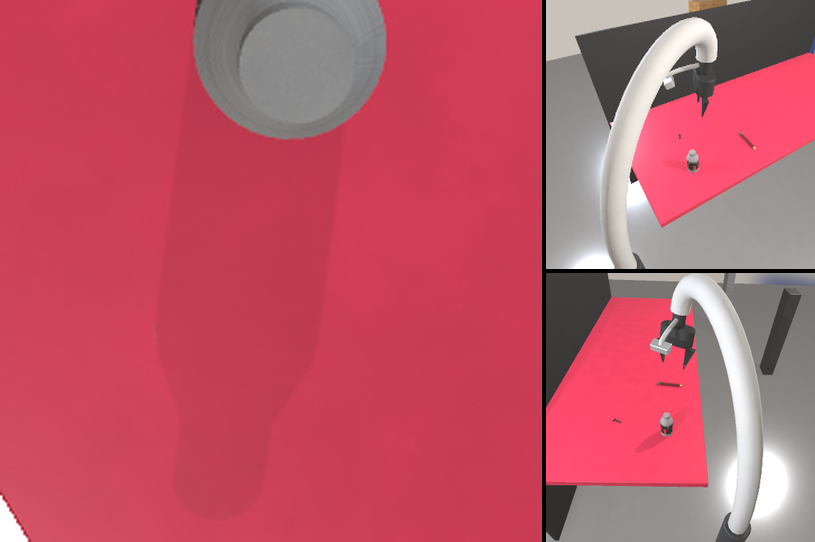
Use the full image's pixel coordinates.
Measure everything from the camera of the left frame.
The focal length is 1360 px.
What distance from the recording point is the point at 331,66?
35.1 centimetres

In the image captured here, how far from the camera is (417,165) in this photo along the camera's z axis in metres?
0.47

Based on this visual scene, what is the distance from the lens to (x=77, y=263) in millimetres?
482

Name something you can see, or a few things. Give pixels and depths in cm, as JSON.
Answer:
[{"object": "bottle", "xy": [287, 33], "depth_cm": 34.8}]

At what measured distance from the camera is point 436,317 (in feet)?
1.62

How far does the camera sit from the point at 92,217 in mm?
477
